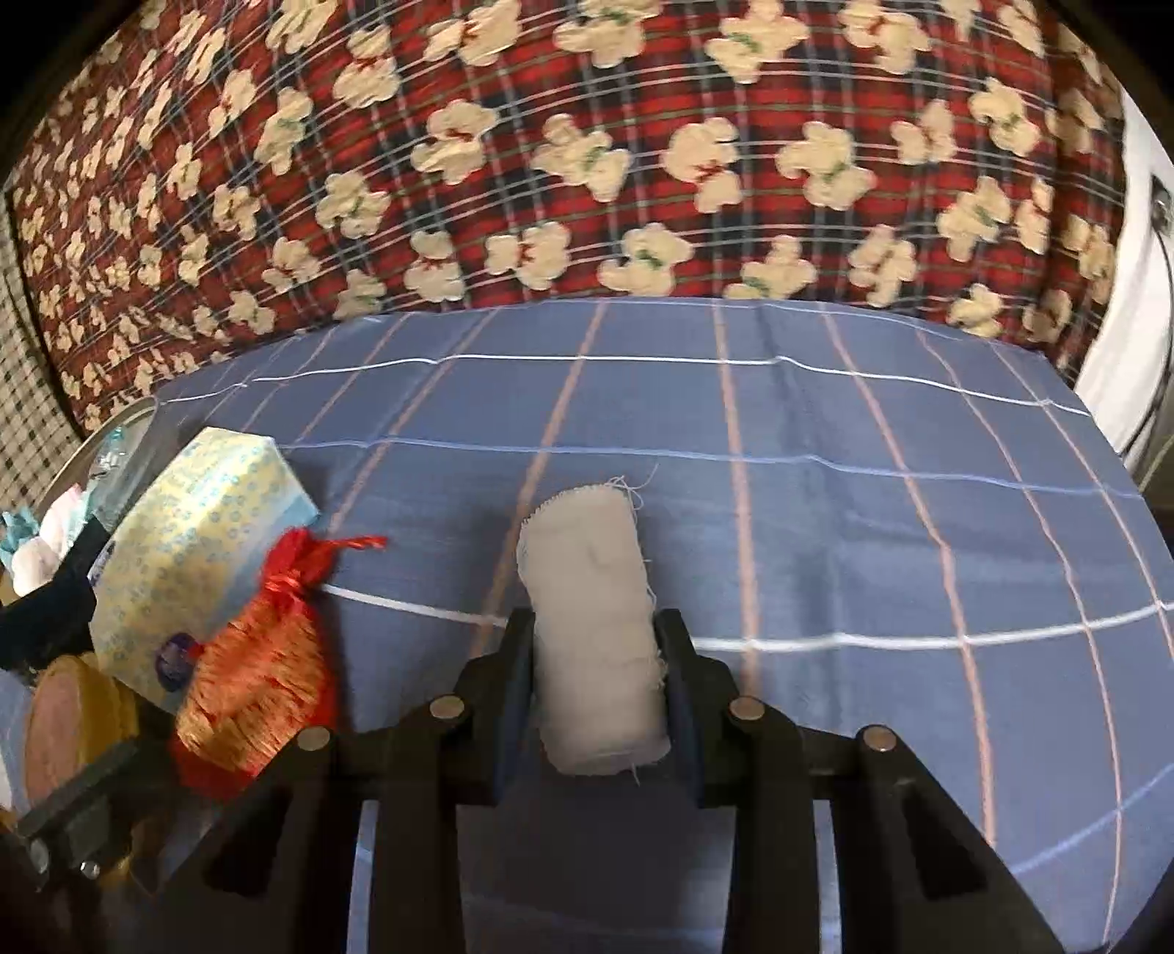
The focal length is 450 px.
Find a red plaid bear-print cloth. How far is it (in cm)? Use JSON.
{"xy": [556, 137], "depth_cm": 24.9}
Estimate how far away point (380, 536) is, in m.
0.18
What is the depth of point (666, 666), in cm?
9.7
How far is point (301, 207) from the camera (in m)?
0.28
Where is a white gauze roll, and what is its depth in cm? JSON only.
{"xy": [580, 564], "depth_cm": 11.6}
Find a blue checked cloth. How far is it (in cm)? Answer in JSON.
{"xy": [882, 514], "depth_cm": 16.4}
